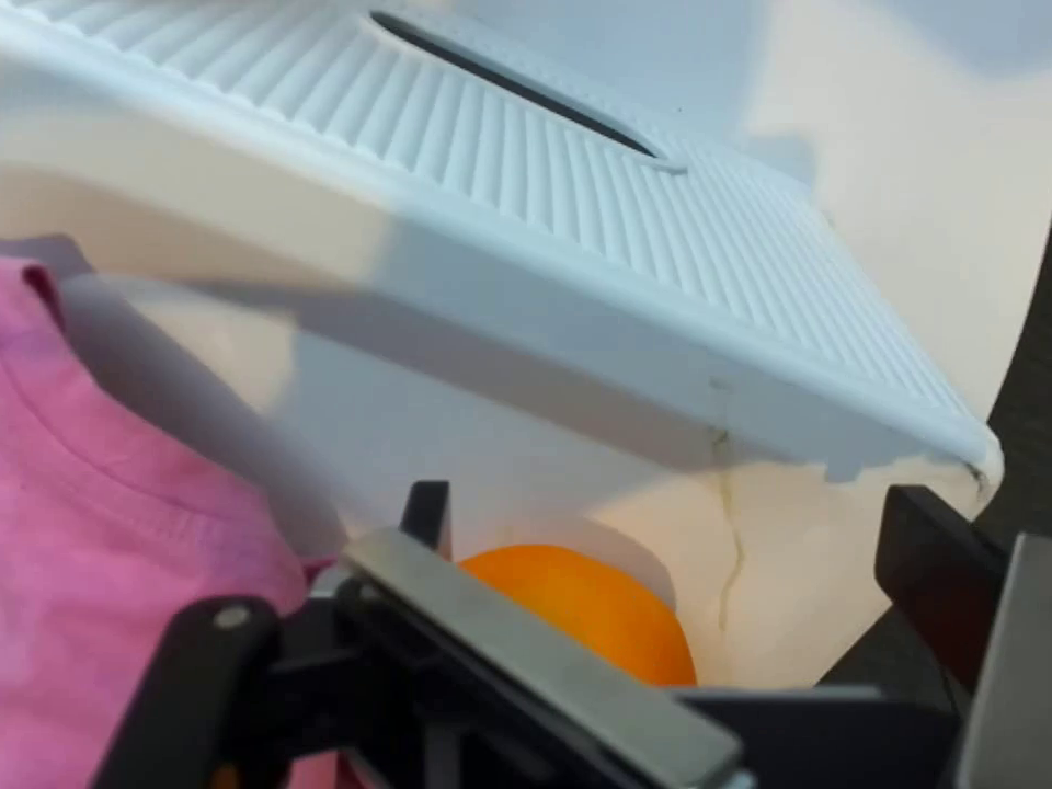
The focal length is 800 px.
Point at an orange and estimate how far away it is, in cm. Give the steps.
Pixel: (573, 590)
Endpoints: (506, 547), (693, 665)
Size in the image = √((693 - 506)² + (665 - 547)²) = 221 px
Physical size ≈ 5.7 cm
Depth = focal length × physical size / size in the image = 800 × 5.7 / 221 = 20.6 cm
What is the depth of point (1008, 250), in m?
0.331
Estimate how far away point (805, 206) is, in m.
0.304
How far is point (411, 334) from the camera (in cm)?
17.2
